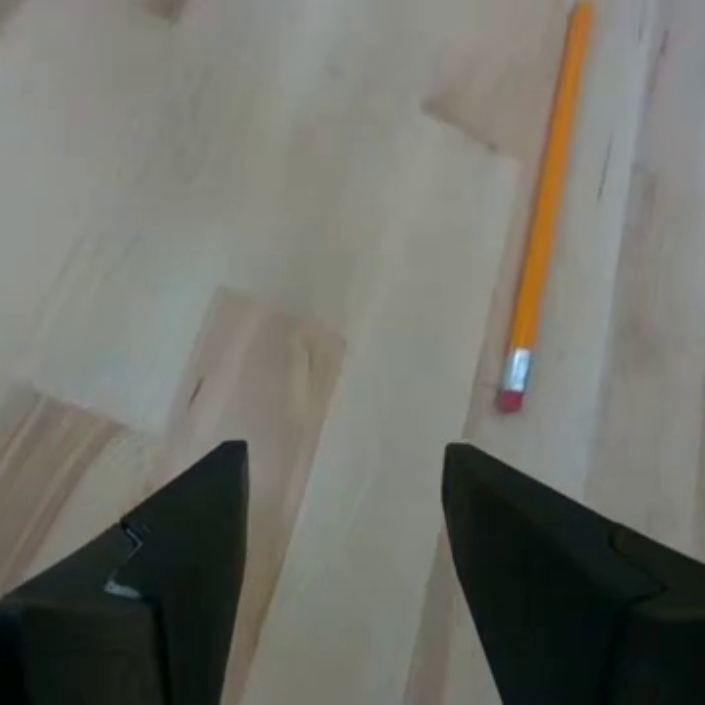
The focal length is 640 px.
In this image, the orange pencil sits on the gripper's right.
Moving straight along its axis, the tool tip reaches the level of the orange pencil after 10.4 cm.
